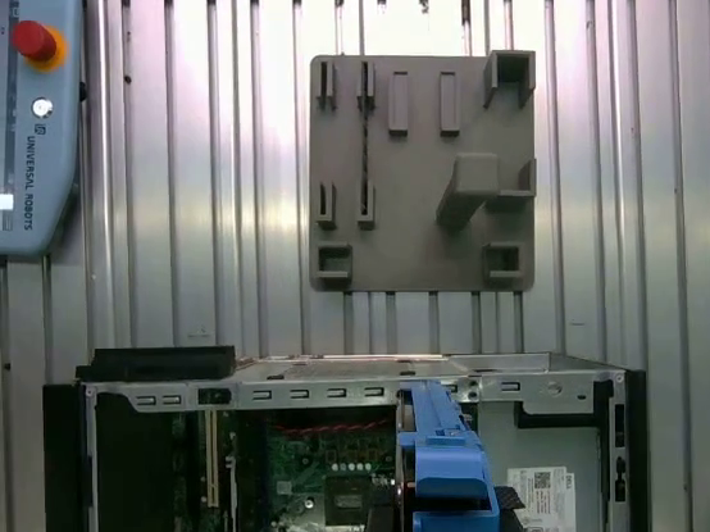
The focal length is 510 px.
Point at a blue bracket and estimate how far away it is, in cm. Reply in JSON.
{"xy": [456, 505], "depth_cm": 13.1}
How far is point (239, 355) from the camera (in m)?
0.471
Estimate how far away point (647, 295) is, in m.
0.482
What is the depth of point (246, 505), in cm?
39.6
